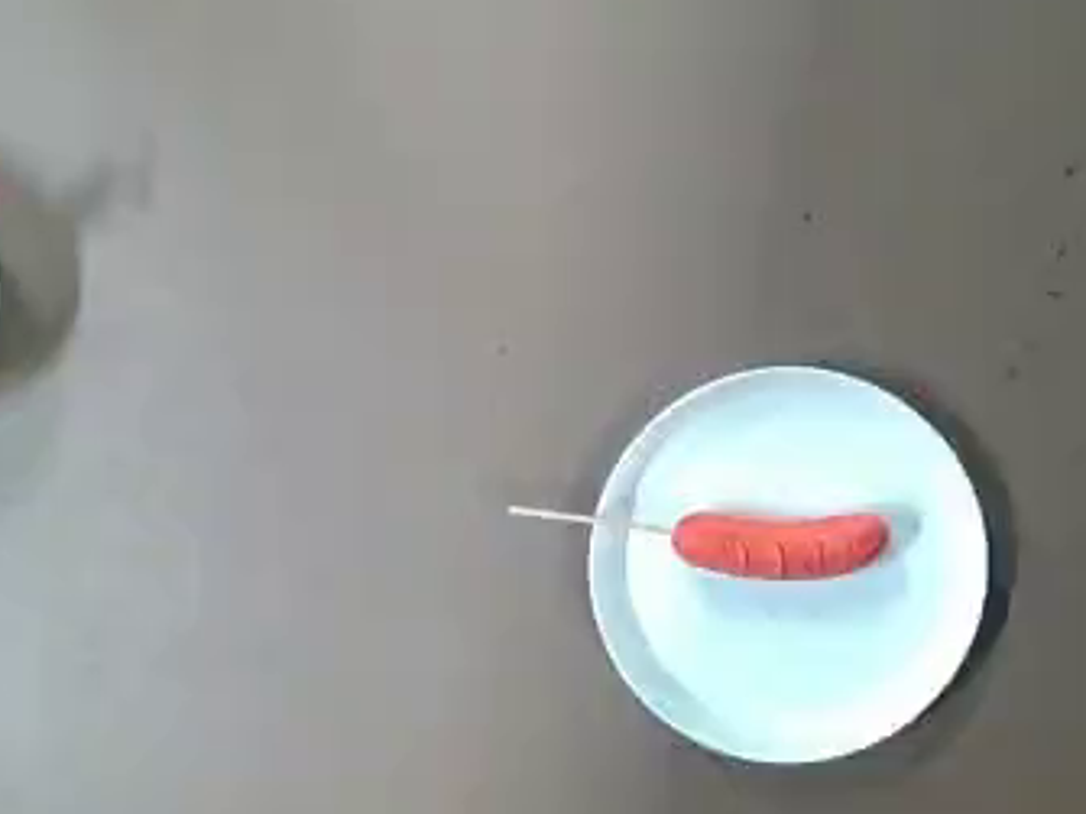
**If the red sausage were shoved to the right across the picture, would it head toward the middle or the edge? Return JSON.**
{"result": "the edge"}

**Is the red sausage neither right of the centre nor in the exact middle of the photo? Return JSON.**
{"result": "no"}

